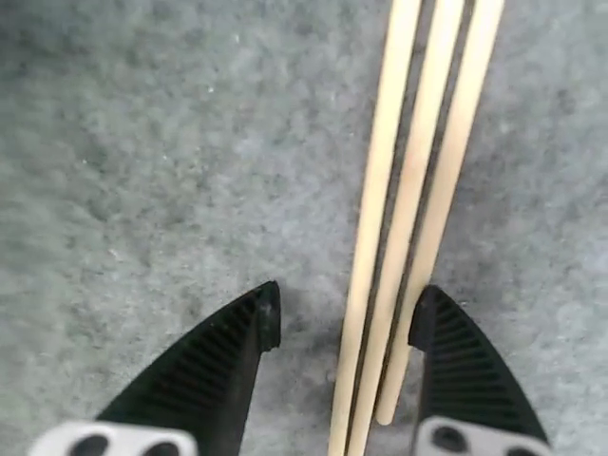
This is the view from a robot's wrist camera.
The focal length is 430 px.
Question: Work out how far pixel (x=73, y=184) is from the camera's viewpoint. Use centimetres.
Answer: 11.0 centimetres

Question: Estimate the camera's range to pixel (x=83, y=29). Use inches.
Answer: 3.7 inches

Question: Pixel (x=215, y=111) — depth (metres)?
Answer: 0.103 metres

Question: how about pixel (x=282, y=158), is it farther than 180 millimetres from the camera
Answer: nope

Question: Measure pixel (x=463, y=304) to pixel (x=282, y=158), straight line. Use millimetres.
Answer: 69 millimetres

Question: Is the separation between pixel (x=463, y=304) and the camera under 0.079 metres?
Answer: nope

